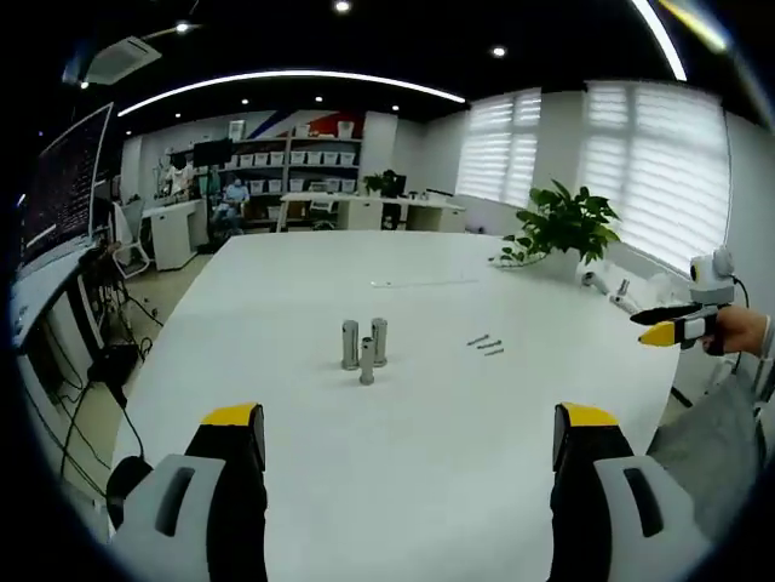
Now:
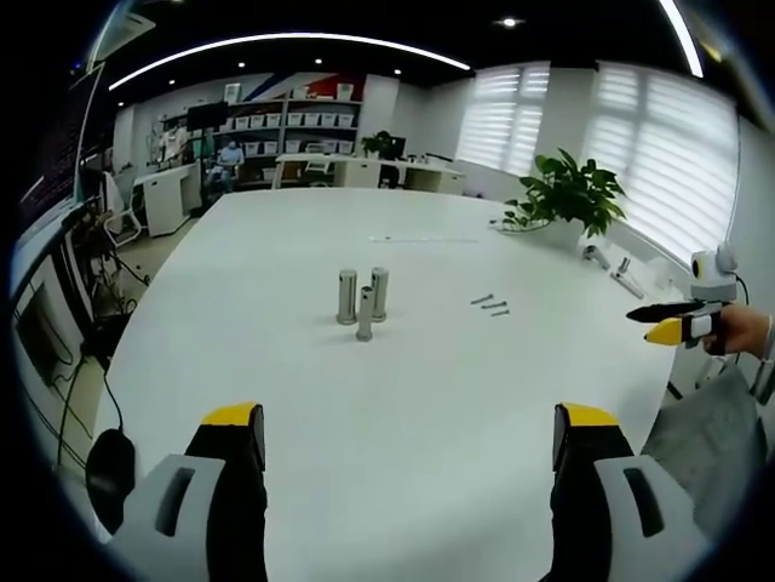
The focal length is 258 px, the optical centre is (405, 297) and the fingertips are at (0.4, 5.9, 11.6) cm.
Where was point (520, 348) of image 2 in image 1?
[516, 383]
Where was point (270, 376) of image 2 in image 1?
[277, 416]
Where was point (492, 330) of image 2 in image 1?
[488, 369]
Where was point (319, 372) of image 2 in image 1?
[324, 415]
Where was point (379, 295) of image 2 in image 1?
[379, 343]
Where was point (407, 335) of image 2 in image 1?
[408, 377]
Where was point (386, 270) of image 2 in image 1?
[385, 321]
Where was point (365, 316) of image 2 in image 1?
[367, 363]
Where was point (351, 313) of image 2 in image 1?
[354, 360]
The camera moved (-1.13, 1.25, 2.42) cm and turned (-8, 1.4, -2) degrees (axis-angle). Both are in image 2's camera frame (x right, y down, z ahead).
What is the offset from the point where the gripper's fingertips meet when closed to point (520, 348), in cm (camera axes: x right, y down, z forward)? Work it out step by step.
In image 1: (516, 383)
Lens distortion: too large to triangulate
Estimated depth ≈ 30.9 cm
Right of the camera ≈ 15.1 cm
Down from the camera ≈ 6.7 cm
From the fingertips = (right, down, depth) - fingertips = (15.1, 6.7, 30.9) - (0.4, 5.9, 11.6) = (14.7, 0.8, 19.3) cm
If I closed now, would that point be between the fingertips? no
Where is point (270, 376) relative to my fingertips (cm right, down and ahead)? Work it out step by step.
In image 1: (277, 416)
Lens distortion: too large to triangulate
Estimated depth ≈ 21.4 cm
Right of the camera ≈ -12.9 cm
Down from the camera ≈ 7.6 cm
From the fingertips = (right, down, depth) - fingertips = (-12.9, 7.6, 21.4) - (0.4, 5.9, 11.6) = (-13.3, 1.7, 9.8) cm
If I closed now, would that point be between the fingertips? no
